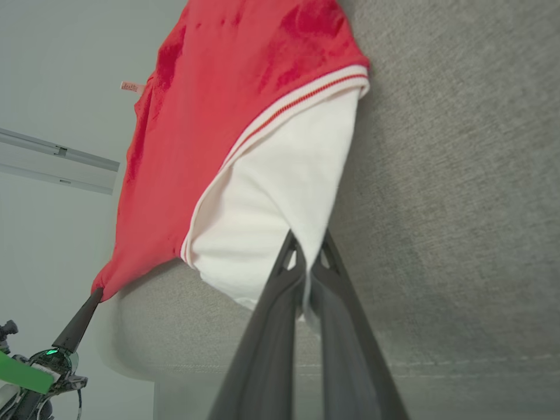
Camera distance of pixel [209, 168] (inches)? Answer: 7.7
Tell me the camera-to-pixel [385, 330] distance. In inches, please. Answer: 4.4
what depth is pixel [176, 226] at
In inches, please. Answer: 9.0
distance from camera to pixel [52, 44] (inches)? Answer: 28.3
